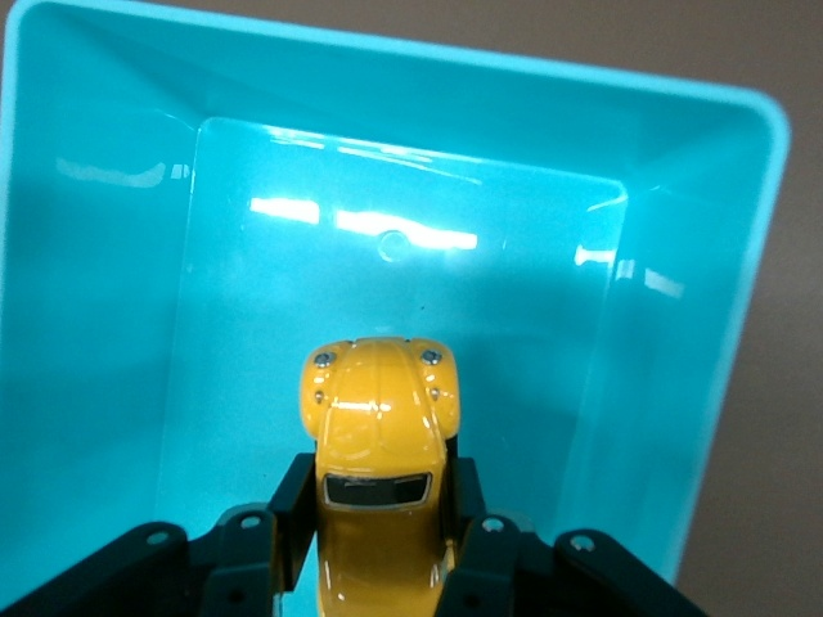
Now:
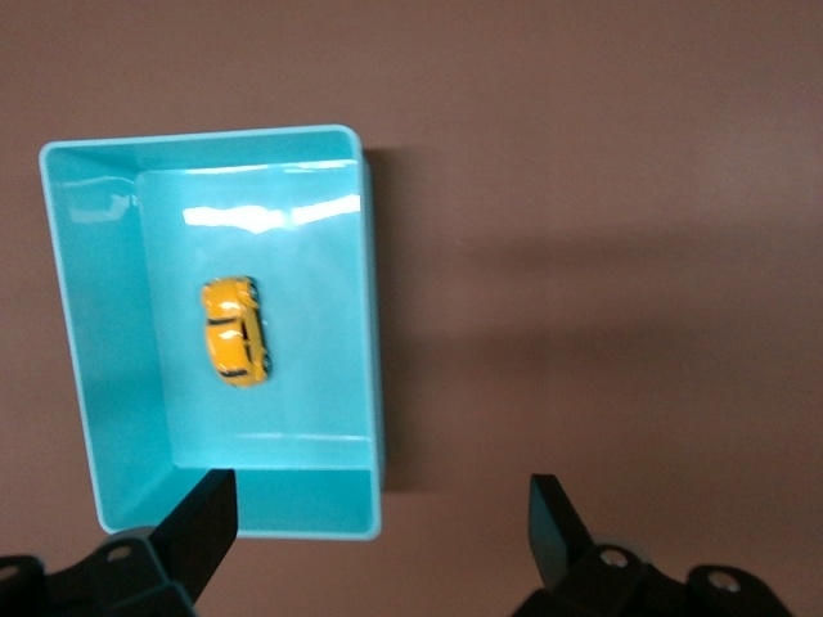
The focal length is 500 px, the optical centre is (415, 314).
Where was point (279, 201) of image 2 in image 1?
[452, 220]
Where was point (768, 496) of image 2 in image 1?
out of view
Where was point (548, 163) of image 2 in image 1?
out of view
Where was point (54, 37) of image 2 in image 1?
out of view
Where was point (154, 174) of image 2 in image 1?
[234, 126]
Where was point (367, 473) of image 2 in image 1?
out of view
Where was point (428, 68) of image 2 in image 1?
[797, 41]
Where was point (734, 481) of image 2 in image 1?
out of view
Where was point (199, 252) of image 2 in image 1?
[280, 280]
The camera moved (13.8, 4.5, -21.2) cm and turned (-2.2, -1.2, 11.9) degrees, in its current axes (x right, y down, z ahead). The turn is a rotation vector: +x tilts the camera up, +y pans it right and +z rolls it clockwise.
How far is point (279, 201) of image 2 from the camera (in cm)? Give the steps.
Same point in image 1: (452, 220)
Lens distortion: small
Corrected for the turn = (452, 220) rotated by (2.2, 1.2, -11.9) degrees = (440, 193)
Disparity in x = 440 - 279 = 161 px
Pixels from centre = 440 - 415 = 25 px
Depth = (focal length * move right - pixels from centre * move ahead) / disparity = (500 * 13.8 - 25 * (-21.2)) / 161 = (6900 - (-530)) / 161 = 7430 / 161 = 46.1 cm
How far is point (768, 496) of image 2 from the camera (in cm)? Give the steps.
Same point in image 1: out of view, so can't triangulate
Depth by eye: about 47.5 cm
